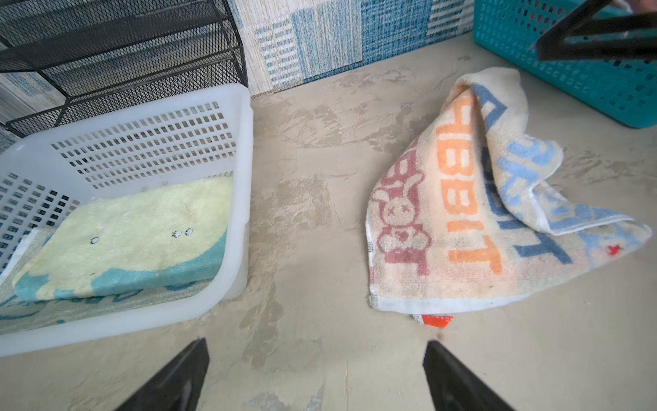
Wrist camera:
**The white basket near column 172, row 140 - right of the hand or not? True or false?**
false

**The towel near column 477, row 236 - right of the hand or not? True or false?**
true

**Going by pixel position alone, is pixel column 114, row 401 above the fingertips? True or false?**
false

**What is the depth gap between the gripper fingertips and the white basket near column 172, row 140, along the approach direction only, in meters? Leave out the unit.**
0.273

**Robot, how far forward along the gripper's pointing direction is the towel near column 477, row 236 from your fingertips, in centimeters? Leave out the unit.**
12.2

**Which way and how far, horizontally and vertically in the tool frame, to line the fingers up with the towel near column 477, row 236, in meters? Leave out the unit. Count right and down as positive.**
(0.161, 0.044)

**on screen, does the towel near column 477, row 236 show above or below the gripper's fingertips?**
above

